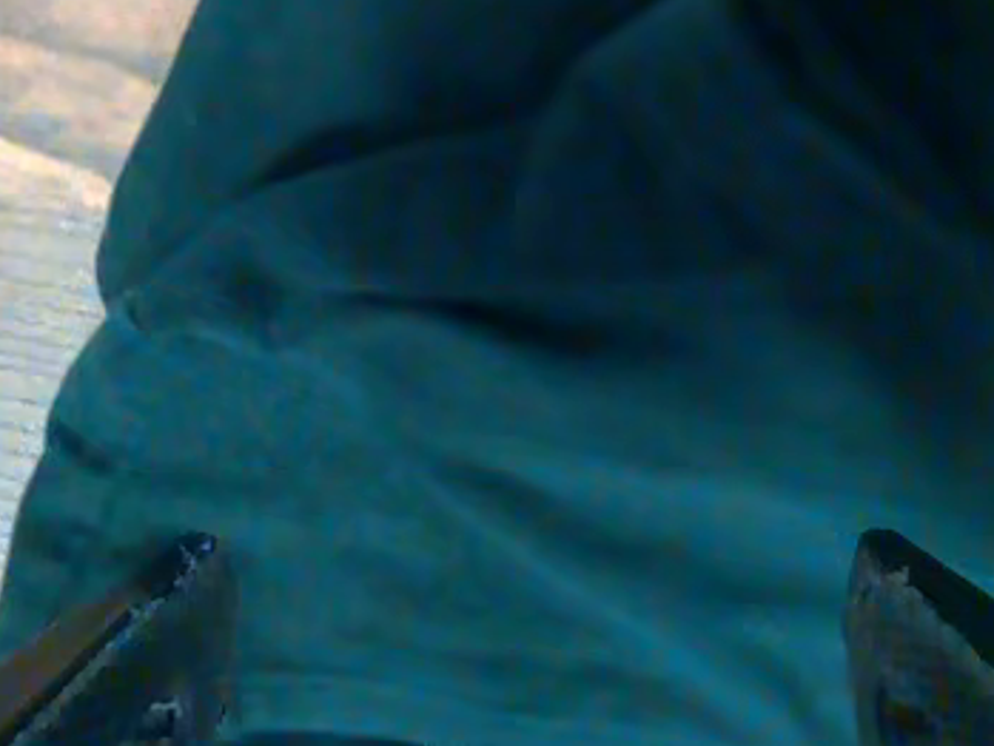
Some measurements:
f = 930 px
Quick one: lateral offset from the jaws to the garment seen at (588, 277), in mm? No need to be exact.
Right 11 mm.
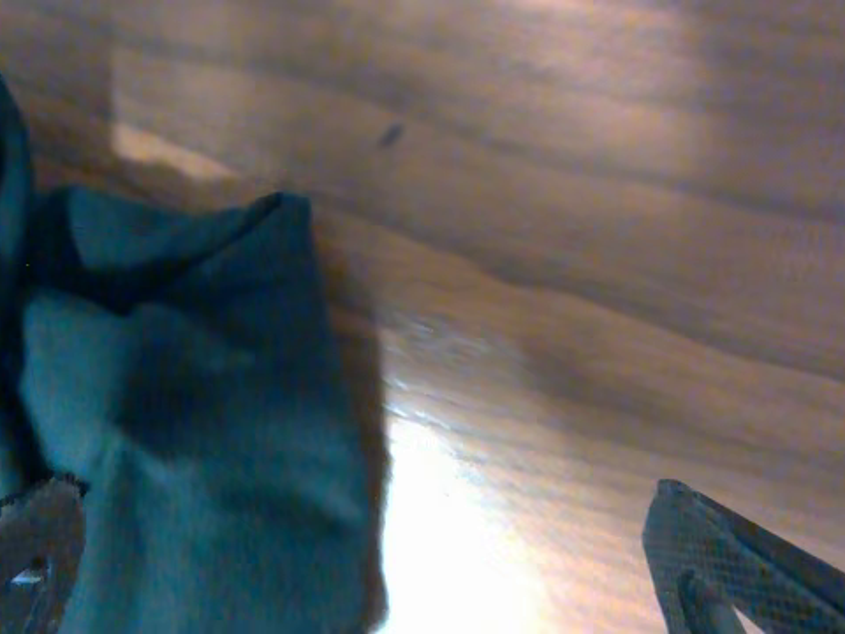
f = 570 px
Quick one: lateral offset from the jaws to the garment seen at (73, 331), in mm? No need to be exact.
Left 68 mm.
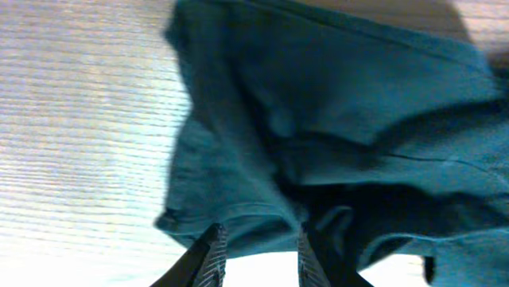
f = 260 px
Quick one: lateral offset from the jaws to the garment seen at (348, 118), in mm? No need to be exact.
Right 47 mm.
